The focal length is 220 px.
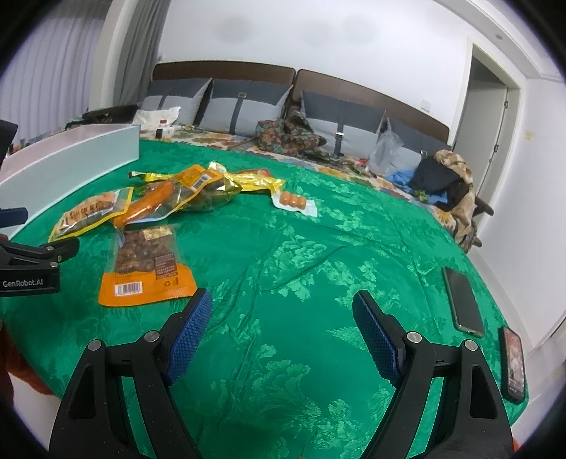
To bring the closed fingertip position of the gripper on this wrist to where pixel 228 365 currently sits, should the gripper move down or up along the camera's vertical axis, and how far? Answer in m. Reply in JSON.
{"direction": "down", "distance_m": 0.075}

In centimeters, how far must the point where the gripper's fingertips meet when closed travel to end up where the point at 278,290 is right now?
11.5

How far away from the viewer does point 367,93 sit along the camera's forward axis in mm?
1211

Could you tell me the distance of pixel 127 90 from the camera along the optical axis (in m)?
1.256

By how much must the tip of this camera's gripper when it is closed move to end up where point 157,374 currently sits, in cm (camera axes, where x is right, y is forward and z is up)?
(-3.9, -8.0, -0.8)

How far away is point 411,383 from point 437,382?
8.46 inches

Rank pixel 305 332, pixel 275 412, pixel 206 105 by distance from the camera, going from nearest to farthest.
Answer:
1. pixel 275 412
2. pixel 305 332
3. pixel 206 105

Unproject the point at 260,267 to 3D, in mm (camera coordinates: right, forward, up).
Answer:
(-25, 266, -42)

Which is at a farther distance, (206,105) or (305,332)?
(206,105)

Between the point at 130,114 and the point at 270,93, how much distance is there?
1242mm

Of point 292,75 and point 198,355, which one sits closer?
point 198,355

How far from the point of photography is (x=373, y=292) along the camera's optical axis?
266 millimetres

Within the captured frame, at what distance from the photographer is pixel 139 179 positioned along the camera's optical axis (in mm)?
395

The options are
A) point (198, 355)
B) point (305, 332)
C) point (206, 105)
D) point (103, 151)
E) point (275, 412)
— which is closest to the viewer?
point (275, 412)

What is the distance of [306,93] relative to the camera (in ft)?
4.034

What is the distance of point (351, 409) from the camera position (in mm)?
138

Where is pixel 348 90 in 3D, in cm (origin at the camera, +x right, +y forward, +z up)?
(46.9, 122.5, 99.0)

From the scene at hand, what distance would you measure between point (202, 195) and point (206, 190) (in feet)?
0.043

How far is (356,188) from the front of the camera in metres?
0.632

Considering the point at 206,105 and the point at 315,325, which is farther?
the point at 206,105

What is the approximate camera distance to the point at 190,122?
133.6 cm

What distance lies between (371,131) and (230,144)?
0.885m

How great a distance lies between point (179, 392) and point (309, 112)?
1.446 meters

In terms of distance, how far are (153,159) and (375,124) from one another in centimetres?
129.8

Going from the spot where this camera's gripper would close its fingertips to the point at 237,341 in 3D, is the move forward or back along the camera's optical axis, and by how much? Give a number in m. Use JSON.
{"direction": "forward", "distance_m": 0.049}

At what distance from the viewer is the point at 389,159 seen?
3.915 ft

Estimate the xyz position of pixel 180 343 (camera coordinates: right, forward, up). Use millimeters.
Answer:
(-38, 69, -41)
